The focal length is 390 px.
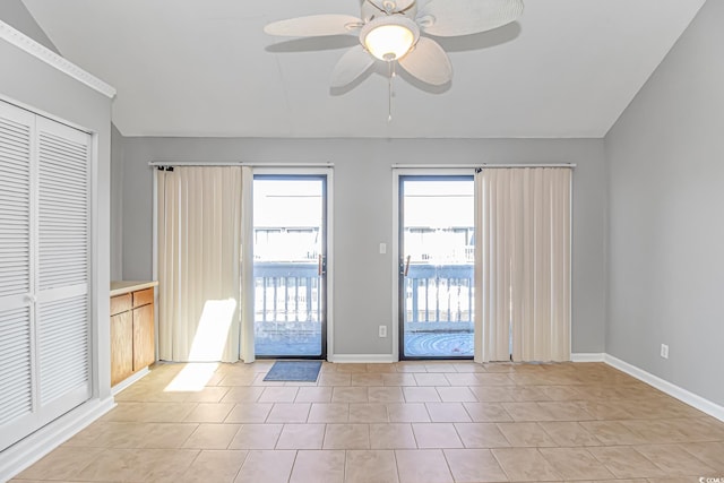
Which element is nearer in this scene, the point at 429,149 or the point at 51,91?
the point at 51,91

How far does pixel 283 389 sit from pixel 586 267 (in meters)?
3.26

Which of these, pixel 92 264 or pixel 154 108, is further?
pixel 154 108

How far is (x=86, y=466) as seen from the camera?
88.7 inches

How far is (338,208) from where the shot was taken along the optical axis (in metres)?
4.10

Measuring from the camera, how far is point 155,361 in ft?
13.3

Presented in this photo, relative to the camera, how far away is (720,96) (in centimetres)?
279

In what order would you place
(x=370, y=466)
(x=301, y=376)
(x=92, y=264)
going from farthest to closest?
(x=301, y=376) → (x=92, y=264) → (x=370, y=466)

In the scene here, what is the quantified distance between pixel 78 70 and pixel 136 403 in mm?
2467

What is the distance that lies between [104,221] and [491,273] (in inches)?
136

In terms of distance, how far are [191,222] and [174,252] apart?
36cm

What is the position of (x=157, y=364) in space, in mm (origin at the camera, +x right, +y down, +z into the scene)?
(-2074, 1253, 4000)

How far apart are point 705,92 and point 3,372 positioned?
4950 millimetres

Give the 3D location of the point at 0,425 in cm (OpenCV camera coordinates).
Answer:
(-199, 101, 217)

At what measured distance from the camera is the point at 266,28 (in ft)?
6.09

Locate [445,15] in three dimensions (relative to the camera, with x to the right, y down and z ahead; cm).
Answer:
(37, -102, 177)

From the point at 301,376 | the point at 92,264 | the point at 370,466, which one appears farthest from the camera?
the point at 301,376

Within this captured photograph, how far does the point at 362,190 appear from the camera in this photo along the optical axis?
4.11 meters

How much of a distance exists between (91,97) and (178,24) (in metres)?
0.85

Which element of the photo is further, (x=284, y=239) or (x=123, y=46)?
(x=284, y=239)

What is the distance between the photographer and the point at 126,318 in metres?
3.42

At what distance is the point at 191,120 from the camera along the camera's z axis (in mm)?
3885

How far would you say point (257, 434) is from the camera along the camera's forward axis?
2592 millimetres
